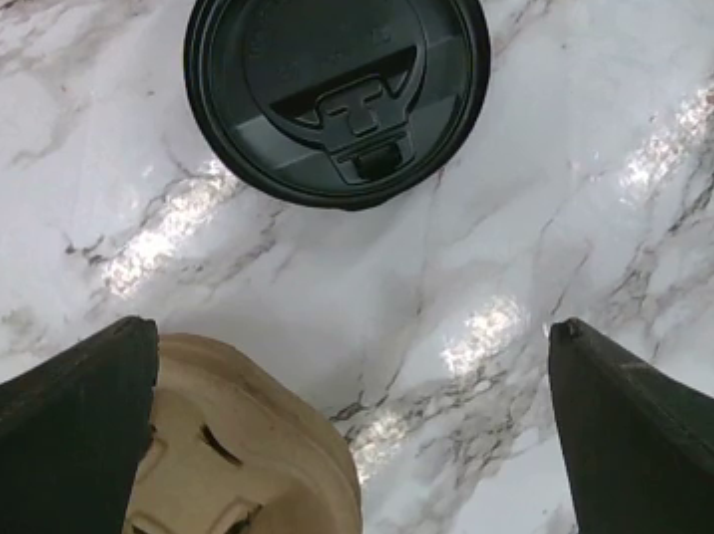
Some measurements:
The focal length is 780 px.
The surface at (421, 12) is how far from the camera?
24.6 cm
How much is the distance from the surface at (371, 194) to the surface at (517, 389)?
10.9 cm
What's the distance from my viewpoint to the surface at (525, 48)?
28.9 cm
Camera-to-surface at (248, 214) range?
29.7 cm
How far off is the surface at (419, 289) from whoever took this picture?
30.1 cm
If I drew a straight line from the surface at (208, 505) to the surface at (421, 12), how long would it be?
18.5 cm
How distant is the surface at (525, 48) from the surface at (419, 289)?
10.0 cm
